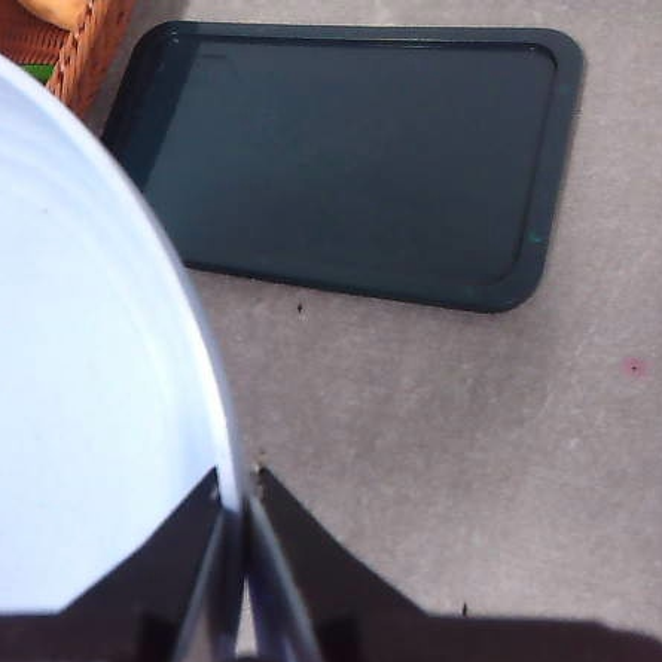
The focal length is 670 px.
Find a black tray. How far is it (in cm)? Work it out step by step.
Pixel: (345, 165)
Edge pixels: (109, 113), (563, 178)
Apparent span = sqrt((563 - 109)^2 + (178 - 113)^2) = 459 px
Physical span ≈ 27.3 cm
Depth = focal length * physical span / apparent span = 670 * 27.3 / 459 = 39.8 cm
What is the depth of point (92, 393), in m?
0.155
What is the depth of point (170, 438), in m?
0.146
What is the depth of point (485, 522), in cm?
30.3
